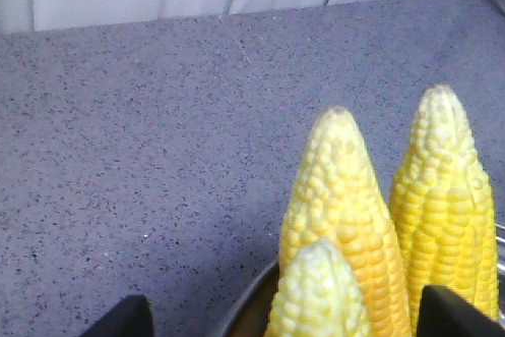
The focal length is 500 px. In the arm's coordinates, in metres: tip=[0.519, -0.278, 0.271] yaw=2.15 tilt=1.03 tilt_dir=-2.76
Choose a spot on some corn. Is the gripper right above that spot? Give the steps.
Corn: at (337, 204)
Spot straight below the gripper: (284, 323)
Error right in the picture ~ 0.019 m
Error up in the picture ~ 0.041 m
Picture right, in the arm's axes = (cos(yaw), sin(yaw)) = (cos(2.15), sin(2.15)) = (-0.547, 0.837)
Picture up, in the arm's axes = (-sin(yaw), cos(yaw)) = (-0.837, -0.547)
Move = error right * picture right + error up * picture up = 0.019 * (-0.547, 0.837) + 0.041 * (-0.837, -0.547) = (-0.045, -0.007) m
Target = tip + move = (0.519, -0.278) + (-0.045, -0.007) = (0.474, -0.285) m
Distance to move = sqrt((-0.045)**2 + (-0.007)**2) = 0.046 m
Lined up (within 0.02 m)? 0.046 >= 0.02, so no
